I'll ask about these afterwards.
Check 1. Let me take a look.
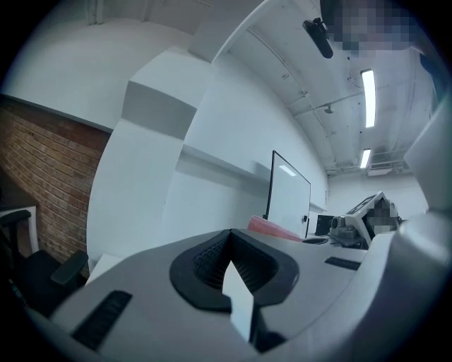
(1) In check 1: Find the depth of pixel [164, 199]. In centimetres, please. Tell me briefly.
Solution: The depth of pixel [164, 199] is 50.1cm.
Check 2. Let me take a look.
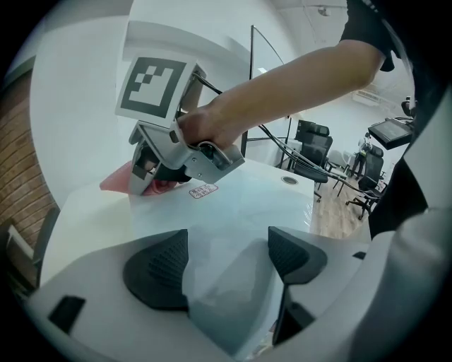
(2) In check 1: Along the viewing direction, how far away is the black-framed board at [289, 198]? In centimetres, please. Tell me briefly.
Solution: From the lens, the black-framed board at [289, 198] is about 102.7cm away.
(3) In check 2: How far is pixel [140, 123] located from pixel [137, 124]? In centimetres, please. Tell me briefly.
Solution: Measured in 3D, the distance from pixel [140, 123] to pixel [137, 124] is 0.4cm.
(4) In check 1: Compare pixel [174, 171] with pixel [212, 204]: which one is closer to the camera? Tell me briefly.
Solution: For pixel [174, 171] versus pixel [212, 204], closer to the camera is pixel [174, 171].
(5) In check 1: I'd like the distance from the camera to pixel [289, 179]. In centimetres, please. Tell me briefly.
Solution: Pixel [289, 179] appears at a camera distance of 103.8cm.
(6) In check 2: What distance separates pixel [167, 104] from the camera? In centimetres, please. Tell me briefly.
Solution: From where the picture was taken, pixel [167, 104] is about 8.6cm away.
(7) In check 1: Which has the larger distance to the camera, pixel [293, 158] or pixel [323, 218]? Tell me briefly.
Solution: Comparing pixel [323, 218] and pixel [293, 158], the more distant object is pixel [323, 218].
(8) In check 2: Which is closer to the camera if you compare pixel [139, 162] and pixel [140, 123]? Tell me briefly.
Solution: Of pixel [139, 162] and pixel [140, 123], the shallower in depth is pixel [140, 123].
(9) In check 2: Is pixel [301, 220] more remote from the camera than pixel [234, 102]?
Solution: yes
